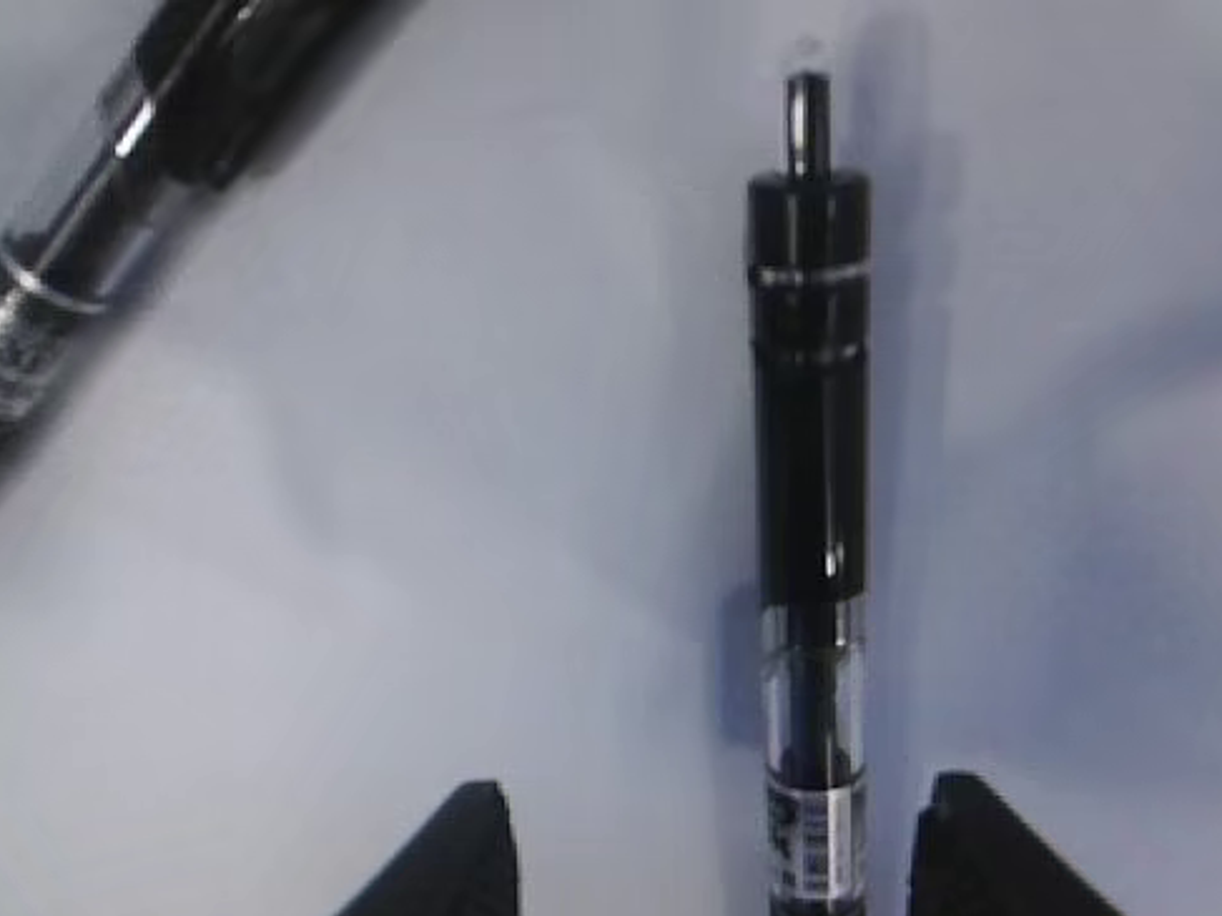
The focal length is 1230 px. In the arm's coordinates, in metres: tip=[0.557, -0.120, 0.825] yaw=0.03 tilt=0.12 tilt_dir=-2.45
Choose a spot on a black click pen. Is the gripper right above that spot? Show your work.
Black click pen: pixel (209, 76)
Where the gripper would land: (726, 661)
Offset right in the picture ≈ -0.049 m
Offset up in the picture ≈ 0.064 m
Picture right, in the arm's axes = (cos(yaw), sin(yaw)) = (cos(0.03), sin(0.03)) = (1.000, 0.030)
Picture up, in the arm's axes = (-sin(yaw), cos(yaw)) = (-0.030, 1.000)
Move = offset right · picture right + offset up · picture up = -0.049 · (1.000, 0.030) + 0.064 · (-0.030, 1.000) = (-0.051, 0.063) m
Goal = tip + move = (0.557, -0.120) + (-0.051, 0.063) = (0.506, -0.057) m
Distance to move = √((-0.051)² + 0.063²) = 0.081 m
Lined up (within 0.02 m)? 0.081 ≥ 0.02, so no
